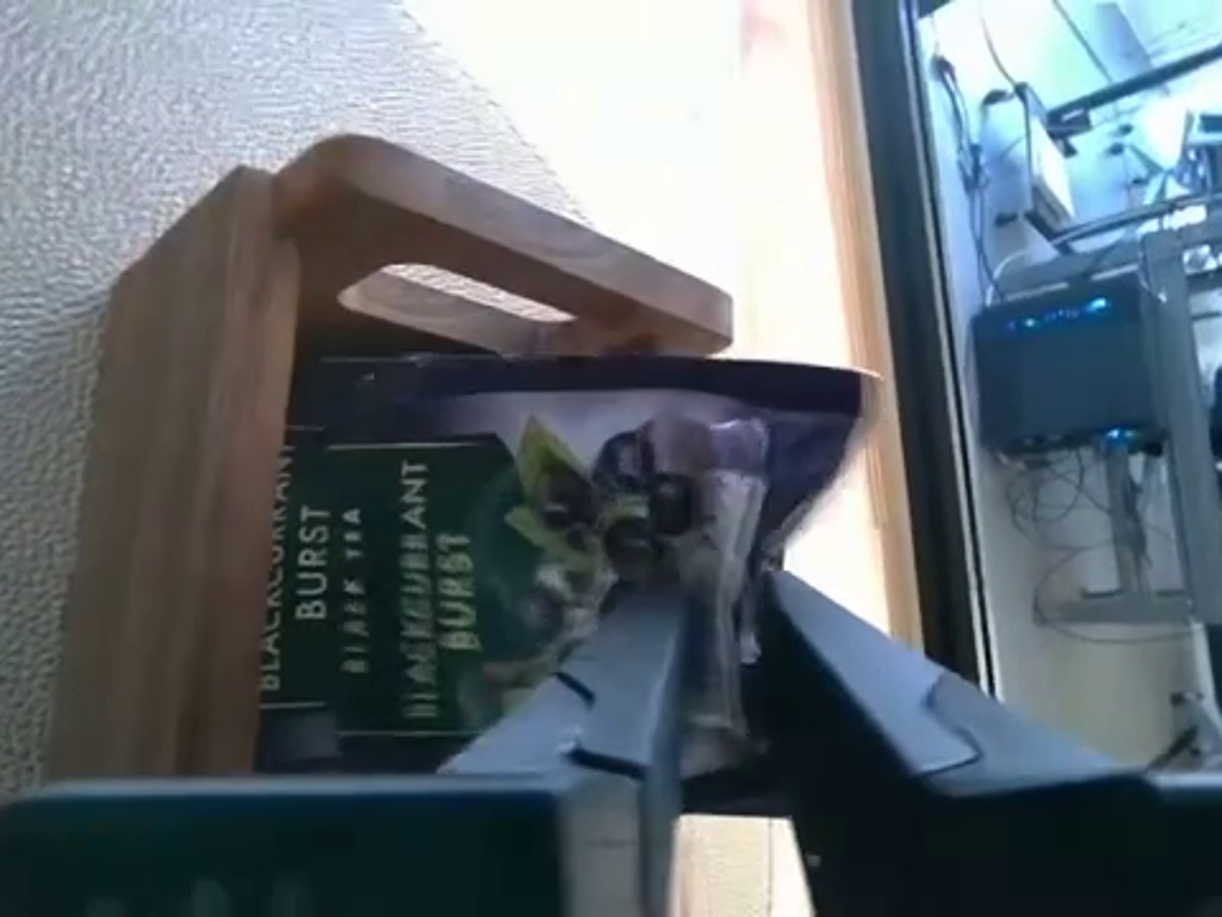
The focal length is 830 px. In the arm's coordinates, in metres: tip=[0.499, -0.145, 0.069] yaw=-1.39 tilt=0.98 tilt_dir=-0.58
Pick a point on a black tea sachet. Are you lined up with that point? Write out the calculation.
Black tea sachet: at (462, 551)
Spot straight below the gripper: (438, 630)
Gap right in the picture ≈ -0.026 m (measured in the arm's xy plane; from this camera angle, the point appears right of the landing spot)
Gap up in the picture ≈ 0.006 m
Picture right, in the arm's axes = (cos(yaw), sin(yaw)) = (cos(-1.39), sin(-1.39)) = (0.180, -0.984)
Picture up, in the arm's axes = (-sin(yaw), cos(yaw)) = (0.984, 0.180)
Move = gap right × picture right + gap up × picture up = -0.026 × (0.180, -0.984) + 0.006 × (0.984, 0.180) = (0.001, 0.027) m
Goal = tip + move = (0.499, -0.145) + (0.001, 0.027) = (0.500, -0.118) m
Distance to move = √(0.001² + 0.027²) = 0.027 m
Lined up (within 0.02 m)? 0.027 ≥ 0.02, so no
